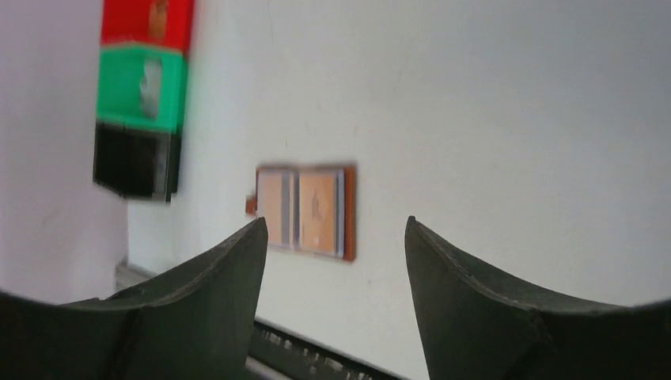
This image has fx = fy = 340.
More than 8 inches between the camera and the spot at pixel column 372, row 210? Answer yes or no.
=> yes
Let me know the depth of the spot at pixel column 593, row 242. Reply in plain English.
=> That's 9.5 inches.
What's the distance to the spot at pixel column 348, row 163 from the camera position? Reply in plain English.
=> Depth: 14.5 inches.
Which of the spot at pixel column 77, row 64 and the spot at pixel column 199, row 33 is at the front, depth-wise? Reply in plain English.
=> Looks like the spot at pixel column 199, row 33.
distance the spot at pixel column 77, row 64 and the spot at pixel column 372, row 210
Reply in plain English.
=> I'd say 27.5 inches.
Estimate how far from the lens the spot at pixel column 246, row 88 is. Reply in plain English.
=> Its depth is about 18.5 inches.
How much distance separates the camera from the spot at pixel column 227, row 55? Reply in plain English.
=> About 19.5 inches from the camera.
